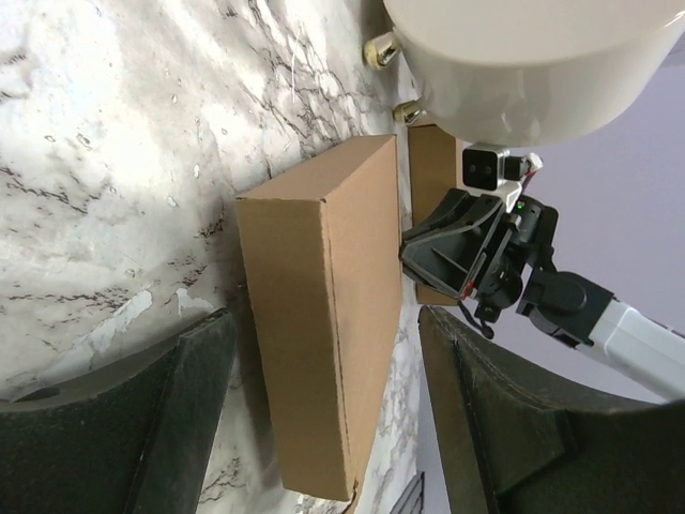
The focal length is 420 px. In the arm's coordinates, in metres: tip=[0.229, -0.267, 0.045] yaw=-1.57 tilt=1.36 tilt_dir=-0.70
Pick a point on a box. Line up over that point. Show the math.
Box: at (319, 227)
Where the gripper would land: (323, 314)
Offset right in the image ≈ -0.014 m
Offset up in the image ≈ 0.030 m
Image right, in the arm's axes = (cos(yaw), sin(yaw)) = (cos(-1.57), sin(-1.57)) = (0.001, -1.000)
Image up, in the arm's axes = (-sin(yaw), cos(yaw)) = (1.000, 0.001)
Move = offset right × image right + offset up × image up = -0.014 × (0.001, -1.000) + 0.030 × (1.000, 0.001) = (0.030, 0.014) m
New position = tip + move = (0.229, -0.267) + (0.030, 0.014) = (0.259, -0.253) m
Distance to move = √(0.030² + 0.014²) = 0.033 m
Lined up before the move (within 0.02 m)? 0.033 ≥ 0.02, so no
